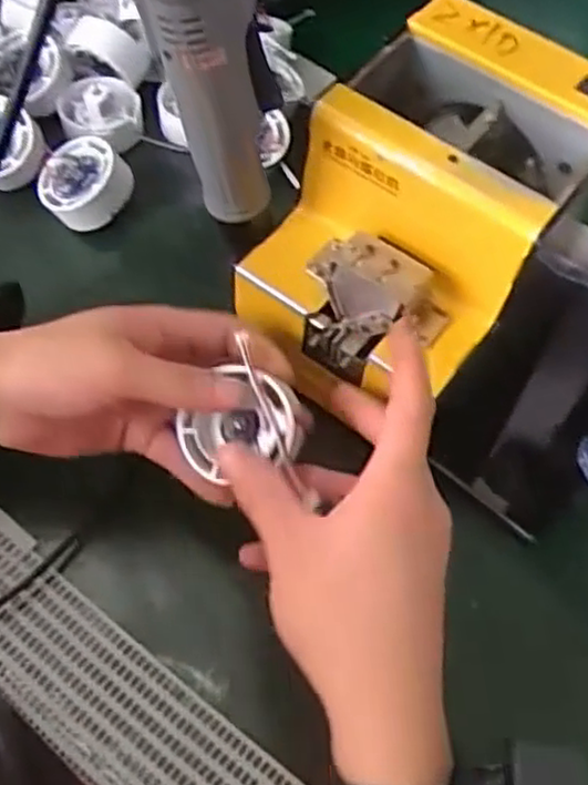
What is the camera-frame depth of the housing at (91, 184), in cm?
52.1
